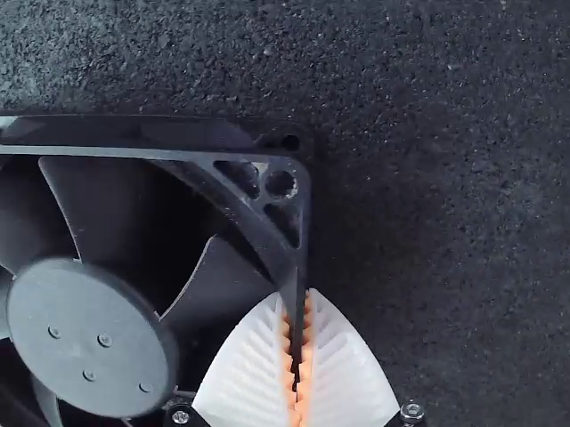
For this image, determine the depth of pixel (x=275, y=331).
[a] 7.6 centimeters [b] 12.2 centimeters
b
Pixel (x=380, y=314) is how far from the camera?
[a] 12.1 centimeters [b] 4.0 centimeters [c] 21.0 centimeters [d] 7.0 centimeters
a
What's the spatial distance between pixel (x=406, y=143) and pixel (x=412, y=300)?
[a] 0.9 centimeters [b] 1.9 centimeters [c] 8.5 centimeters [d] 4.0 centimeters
d
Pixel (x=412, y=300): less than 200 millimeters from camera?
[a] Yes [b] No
a
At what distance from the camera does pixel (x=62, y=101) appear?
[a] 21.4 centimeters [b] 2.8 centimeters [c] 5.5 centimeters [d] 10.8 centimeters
d
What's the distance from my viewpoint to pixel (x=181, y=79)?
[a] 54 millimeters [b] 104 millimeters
b
